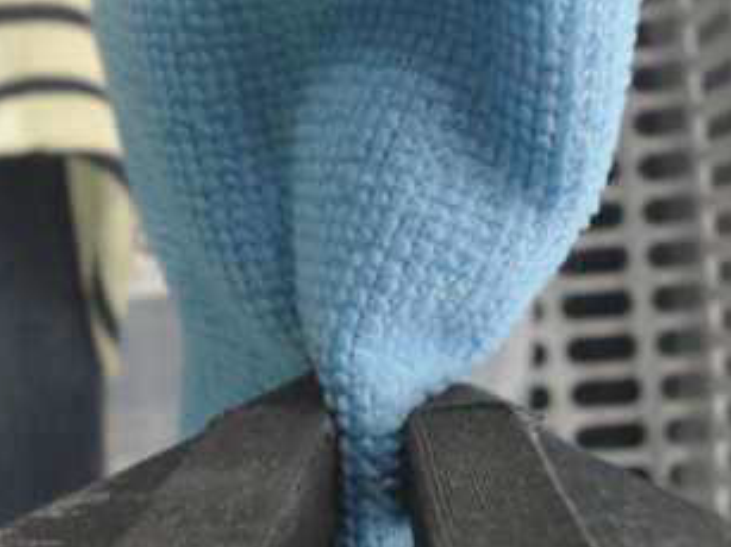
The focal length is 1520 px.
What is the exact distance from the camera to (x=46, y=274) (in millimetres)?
380

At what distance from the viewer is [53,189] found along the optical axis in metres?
0.384

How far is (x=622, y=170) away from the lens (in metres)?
0.503

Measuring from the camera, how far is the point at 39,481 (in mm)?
371

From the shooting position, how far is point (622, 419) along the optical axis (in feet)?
1.635

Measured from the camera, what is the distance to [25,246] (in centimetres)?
37.8

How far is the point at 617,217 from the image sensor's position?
20.00 inches

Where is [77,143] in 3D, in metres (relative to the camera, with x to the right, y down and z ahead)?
(-0.071, -0.032, 0.375)

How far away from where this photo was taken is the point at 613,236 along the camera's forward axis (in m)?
0.501

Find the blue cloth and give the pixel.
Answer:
(375,124)
